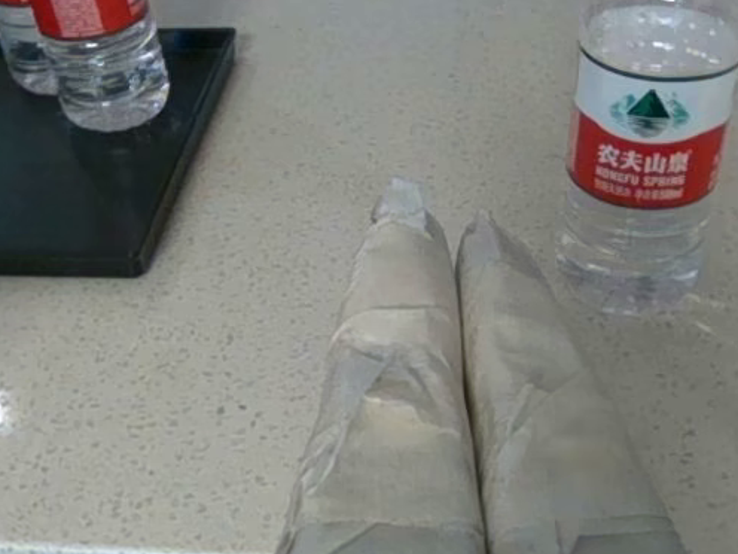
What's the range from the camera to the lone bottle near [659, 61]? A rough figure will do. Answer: 0.33 metres
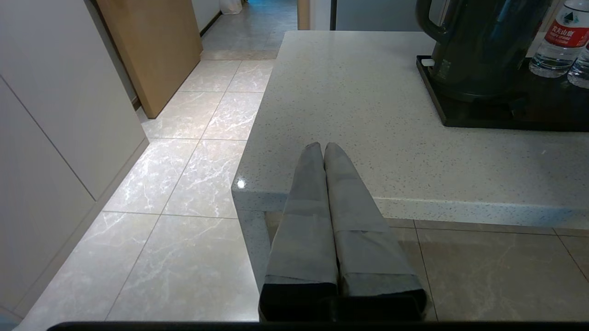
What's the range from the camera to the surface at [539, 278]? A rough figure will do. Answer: 1.10 metres
